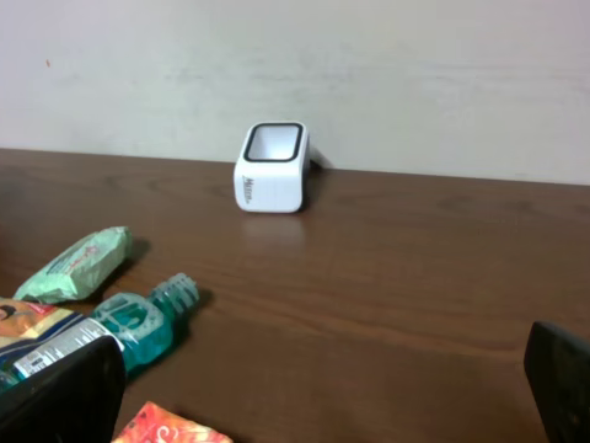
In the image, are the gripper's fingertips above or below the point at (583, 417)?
above
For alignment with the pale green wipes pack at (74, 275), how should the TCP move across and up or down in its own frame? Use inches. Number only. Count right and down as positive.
[-8.9, 5.1]
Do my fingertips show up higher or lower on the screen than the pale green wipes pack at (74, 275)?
lower
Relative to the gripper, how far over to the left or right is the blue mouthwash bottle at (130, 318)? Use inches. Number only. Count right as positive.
-5.7
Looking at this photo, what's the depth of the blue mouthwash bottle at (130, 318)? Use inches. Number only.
12.1
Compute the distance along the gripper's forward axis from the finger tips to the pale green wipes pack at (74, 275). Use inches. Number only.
9.5
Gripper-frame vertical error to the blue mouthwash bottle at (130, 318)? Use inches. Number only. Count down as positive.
5.0
